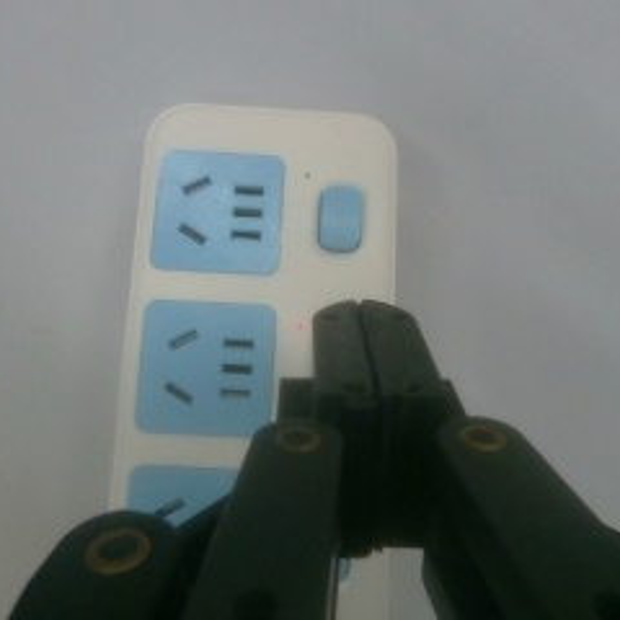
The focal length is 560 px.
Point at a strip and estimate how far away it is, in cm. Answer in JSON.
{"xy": [262, 282], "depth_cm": 15.0}
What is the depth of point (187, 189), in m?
0.153
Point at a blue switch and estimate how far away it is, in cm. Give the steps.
Position in the image: (339, 218)
Opposite edges: (341, 187), (341, 251)
Size in pixels = 251 − 187 = 64 px
Real size ≈ 1.8 cm
Depth = focal length × real size / size in pixels = 560 × 1.8 / 64 = 15.8 cm
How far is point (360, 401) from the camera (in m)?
0.082
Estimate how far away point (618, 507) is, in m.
0.173
